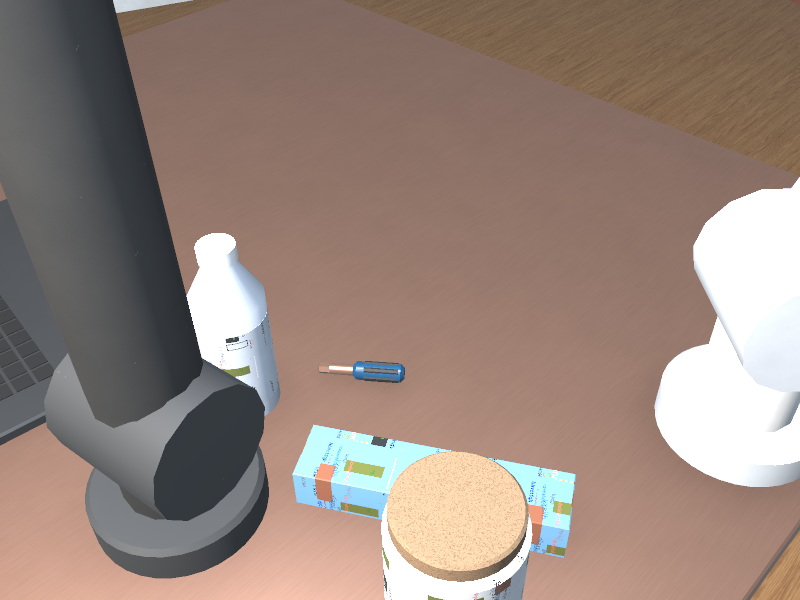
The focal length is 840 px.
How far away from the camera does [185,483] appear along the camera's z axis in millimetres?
542

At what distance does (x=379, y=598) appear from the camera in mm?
583

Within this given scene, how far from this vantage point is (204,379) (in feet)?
1.777

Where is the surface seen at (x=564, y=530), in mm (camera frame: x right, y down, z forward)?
(114, 160, 583)

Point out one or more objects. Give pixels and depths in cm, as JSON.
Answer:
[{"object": "bottle", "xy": [233, 317], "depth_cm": 63.0}]

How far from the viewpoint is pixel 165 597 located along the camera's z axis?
1.923 ft

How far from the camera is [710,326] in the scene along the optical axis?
786 mm

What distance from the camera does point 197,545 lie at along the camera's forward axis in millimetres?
579

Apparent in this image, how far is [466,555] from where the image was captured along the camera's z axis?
46.0 cm

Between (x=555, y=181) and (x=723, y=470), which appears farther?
(x=555, y=181)

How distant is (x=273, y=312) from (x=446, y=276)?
0.579ft

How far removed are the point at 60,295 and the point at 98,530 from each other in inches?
8.34

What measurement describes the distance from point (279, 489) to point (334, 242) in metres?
0.317

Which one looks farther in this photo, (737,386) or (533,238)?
(533,238)

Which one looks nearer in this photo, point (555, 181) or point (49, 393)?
point (49, 393)

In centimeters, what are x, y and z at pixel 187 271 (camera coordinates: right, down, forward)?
(-21.7, -2.9, 85.8)

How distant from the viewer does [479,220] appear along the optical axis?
0.918m

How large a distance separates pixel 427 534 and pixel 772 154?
2.091 metres
